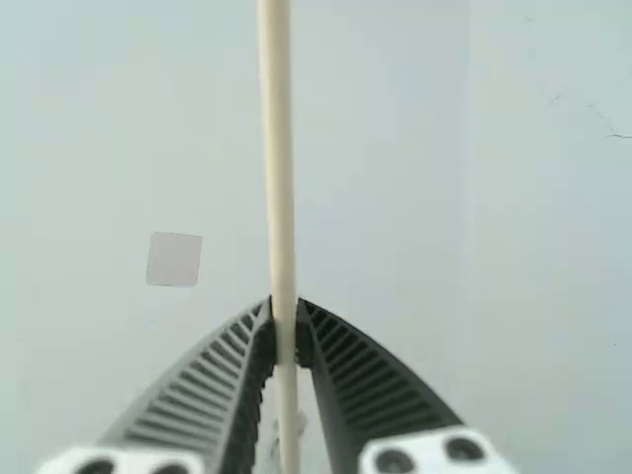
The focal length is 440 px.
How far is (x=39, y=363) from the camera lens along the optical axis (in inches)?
20.32

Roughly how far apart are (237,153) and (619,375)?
57.4cm

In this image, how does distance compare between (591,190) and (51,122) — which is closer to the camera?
(51,122)

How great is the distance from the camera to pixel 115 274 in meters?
0.52

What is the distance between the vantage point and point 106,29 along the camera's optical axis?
1.710ft

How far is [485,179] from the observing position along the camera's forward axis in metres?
0.56

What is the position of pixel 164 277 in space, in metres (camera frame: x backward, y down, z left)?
(-0.529, 0.047, 0.177)

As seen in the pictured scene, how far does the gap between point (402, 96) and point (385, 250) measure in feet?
0.63

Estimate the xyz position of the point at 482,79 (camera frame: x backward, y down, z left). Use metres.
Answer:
(-0.558, -0.198, -0.210)

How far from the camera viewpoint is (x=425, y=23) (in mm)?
550

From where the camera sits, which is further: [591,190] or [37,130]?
[591,190]

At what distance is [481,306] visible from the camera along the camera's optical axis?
22.58 inches

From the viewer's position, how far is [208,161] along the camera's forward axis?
53.1cm

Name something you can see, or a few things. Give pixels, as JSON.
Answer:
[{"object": "single held chopstick", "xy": [276, 147]}]

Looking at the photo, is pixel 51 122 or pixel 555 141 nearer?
pixel 51 122

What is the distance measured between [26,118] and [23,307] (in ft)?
0.72

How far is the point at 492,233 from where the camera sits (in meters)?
0.57

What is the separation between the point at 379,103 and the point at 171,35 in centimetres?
26.1
